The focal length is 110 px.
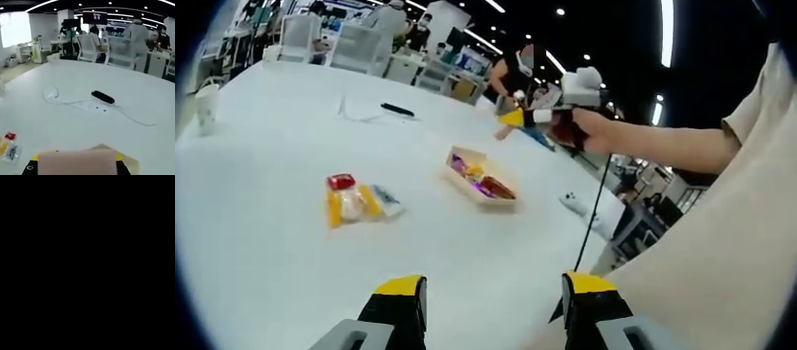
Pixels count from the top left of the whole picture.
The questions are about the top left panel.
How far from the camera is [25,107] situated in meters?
0.422

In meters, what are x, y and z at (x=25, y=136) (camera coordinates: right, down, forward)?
(-0.204, 0.158, 0.292)

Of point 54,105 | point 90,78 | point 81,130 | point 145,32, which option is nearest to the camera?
point 81,130

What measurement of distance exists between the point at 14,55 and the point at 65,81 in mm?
4917

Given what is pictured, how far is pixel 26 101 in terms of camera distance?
46.4cm

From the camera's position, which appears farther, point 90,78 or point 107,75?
point 107,75

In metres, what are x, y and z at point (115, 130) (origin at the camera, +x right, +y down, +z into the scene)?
(0.098, 0.139, 0.336)

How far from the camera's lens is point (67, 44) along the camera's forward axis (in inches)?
151.06

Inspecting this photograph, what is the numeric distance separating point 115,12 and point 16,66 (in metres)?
5.892

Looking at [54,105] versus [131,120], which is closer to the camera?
[131,120]

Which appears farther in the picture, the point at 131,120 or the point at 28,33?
the point at 28,33

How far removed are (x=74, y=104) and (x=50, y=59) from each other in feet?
2.183

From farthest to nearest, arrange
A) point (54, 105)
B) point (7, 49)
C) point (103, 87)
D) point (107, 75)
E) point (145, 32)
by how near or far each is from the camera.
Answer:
1. point (7, 49)
2. point (145, 32)
3. point (107, 75)
4. point (103, 87)
5. point (54, 105)

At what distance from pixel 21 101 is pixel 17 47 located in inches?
182.54

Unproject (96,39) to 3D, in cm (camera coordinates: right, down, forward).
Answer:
(16.6, -86.4, 182.4)

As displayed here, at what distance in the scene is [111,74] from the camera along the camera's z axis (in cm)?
75.3

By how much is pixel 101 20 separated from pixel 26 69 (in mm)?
2801

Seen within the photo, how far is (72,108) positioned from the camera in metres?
0.431

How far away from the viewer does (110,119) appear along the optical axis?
0.382m

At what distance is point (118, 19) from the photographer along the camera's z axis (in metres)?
5.312

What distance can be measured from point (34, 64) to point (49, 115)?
159.31 inches

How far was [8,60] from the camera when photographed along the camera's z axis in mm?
3825

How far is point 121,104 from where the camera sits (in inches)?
18.16
